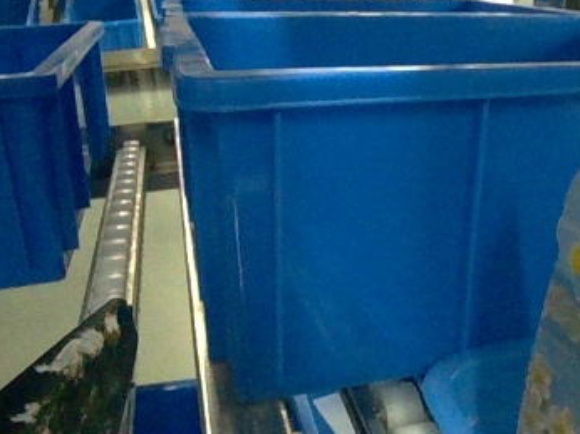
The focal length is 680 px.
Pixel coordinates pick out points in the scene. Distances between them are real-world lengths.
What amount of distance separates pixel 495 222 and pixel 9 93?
356mm

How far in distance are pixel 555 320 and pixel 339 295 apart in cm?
10.9

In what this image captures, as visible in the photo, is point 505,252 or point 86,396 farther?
point 505,252

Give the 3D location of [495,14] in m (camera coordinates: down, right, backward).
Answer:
(-0.210, 0.213, -0.668)

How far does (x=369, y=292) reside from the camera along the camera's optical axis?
1.135 ft

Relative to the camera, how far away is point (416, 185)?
1.070 ft

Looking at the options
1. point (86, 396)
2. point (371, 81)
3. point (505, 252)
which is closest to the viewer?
point (86, 396)

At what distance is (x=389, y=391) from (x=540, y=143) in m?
0.168

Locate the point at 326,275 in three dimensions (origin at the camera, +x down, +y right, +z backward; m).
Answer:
(0.029, 0.019, -0.337)

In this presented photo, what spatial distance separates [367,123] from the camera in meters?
0.307

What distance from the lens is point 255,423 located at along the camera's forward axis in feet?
1.150

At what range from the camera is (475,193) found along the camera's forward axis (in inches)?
13.13

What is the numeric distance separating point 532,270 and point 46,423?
32.5cm

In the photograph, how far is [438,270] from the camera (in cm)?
34.9

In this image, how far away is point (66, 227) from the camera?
58.4 centimetres

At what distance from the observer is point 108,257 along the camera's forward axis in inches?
25.64

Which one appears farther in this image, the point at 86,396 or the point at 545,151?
the point at 545,151

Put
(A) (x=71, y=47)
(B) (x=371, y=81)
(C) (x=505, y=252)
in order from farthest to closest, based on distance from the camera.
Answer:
(A) (x=71, y=47), (C) (x=505, y=252), (B) (x=371, y=81)

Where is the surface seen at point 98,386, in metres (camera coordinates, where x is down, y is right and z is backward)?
(0.021, -0.024, -0.091)

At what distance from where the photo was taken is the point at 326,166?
0.312m

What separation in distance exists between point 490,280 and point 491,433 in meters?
0.079

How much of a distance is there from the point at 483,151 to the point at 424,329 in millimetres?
103

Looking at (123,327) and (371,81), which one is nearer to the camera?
(123,327)
